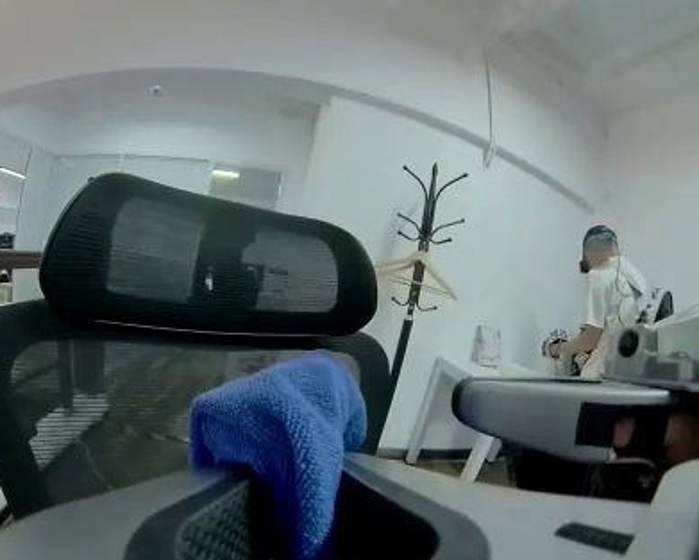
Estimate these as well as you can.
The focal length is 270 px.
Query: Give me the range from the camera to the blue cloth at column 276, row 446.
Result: 0.07 m, roughly.
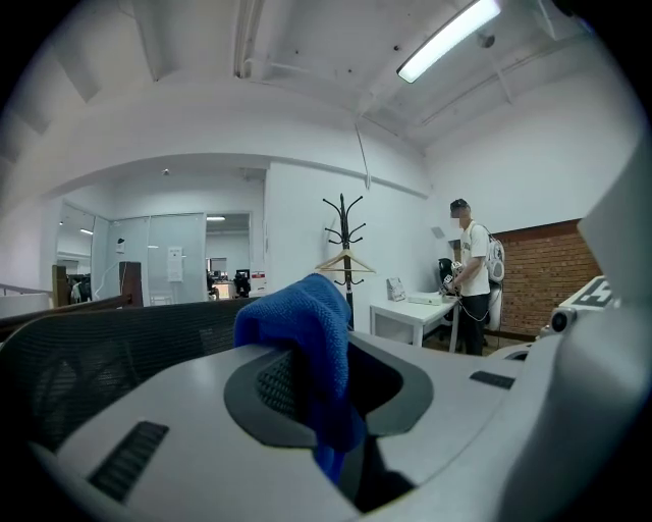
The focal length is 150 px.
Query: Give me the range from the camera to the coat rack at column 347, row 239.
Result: 1.15 m, roughly.
